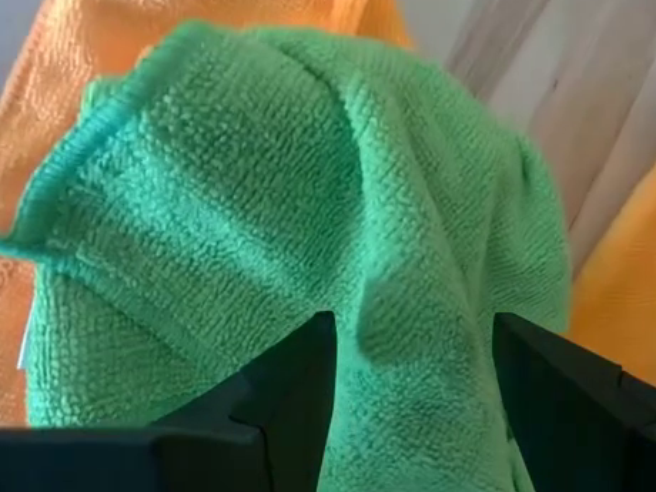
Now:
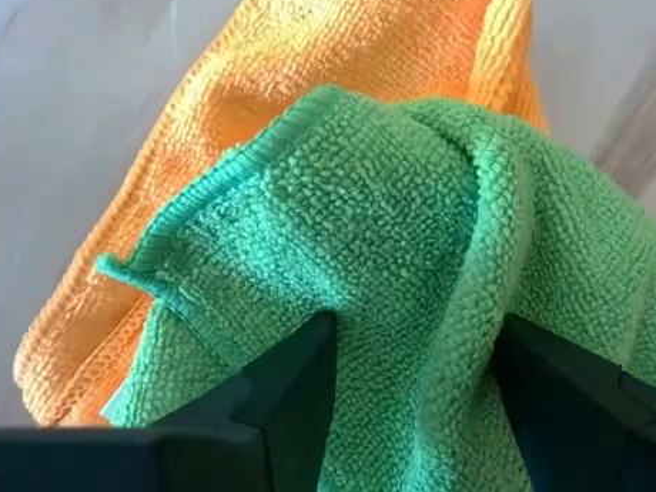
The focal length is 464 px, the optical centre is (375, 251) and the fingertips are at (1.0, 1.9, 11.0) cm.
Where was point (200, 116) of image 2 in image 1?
[74, 23]
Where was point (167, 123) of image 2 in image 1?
[41, 32]
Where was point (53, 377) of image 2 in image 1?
out of view
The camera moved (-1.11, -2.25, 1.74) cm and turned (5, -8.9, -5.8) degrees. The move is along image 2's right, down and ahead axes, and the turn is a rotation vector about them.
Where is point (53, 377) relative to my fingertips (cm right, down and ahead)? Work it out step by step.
In image 1: out of view, so can't triangulate
Depth by eye ≈ 11.9 cm
Right of the camera ≈ -8.4 cm
Down from the camera ≈ 3.3 cm
From the fingertips = (right, down, depth) - fingertips = (-8.4, 3.3, 11.9) - (1.0, 1.9, 11.0) = (-9.4, 1.4, 0.9) cm
Between the fingers? no
